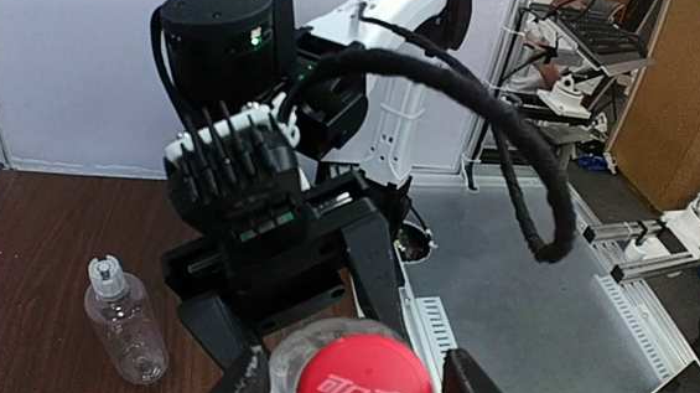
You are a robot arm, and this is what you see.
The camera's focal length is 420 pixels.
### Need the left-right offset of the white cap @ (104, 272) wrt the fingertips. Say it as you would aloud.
left twenty-three centimetres

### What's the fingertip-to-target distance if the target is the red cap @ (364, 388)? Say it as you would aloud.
two centimetres

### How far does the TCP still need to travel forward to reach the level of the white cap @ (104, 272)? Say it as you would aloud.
eighteen centimetres

